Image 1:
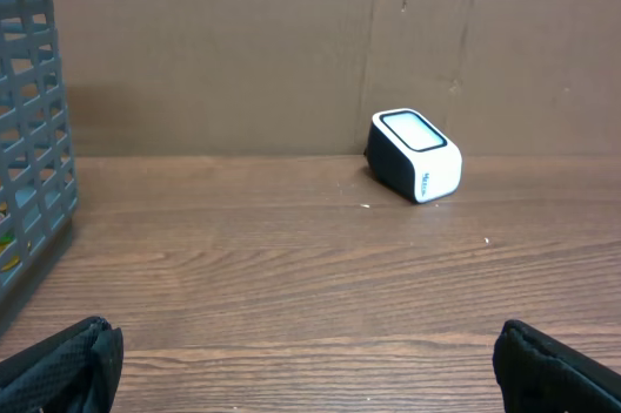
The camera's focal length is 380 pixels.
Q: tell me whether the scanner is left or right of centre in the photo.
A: right
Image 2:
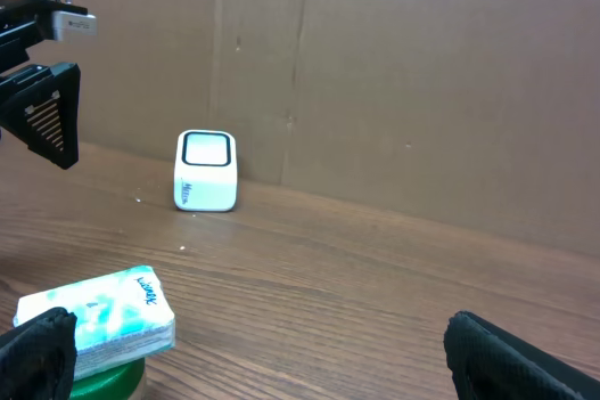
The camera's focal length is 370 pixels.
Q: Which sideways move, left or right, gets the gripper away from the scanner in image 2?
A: right
